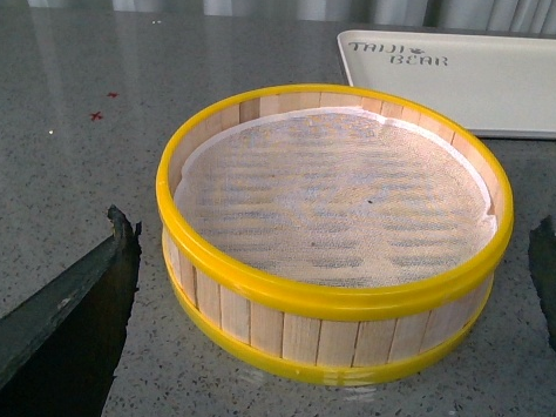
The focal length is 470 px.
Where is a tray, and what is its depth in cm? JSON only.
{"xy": [506, 86], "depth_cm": 57.3}
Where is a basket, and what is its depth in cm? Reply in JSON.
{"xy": [305, 327], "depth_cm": 21.5}
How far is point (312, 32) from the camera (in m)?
0.700
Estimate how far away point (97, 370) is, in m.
0.082
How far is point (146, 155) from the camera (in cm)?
40.6
